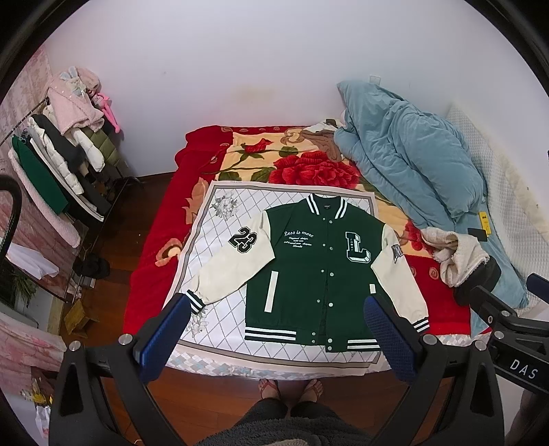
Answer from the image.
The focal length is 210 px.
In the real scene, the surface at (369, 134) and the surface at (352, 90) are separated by 317 mm, point to point.
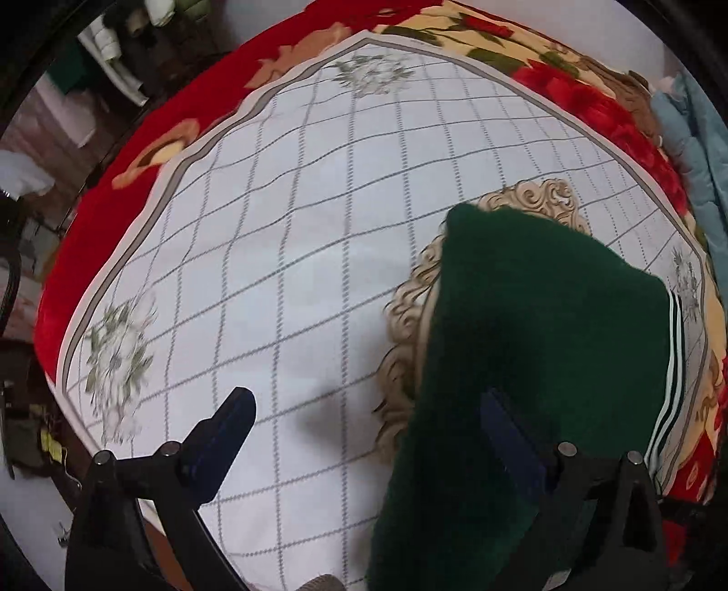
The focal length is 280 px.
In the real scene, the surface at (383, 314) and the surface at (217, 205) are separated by 194 mm, point to point.
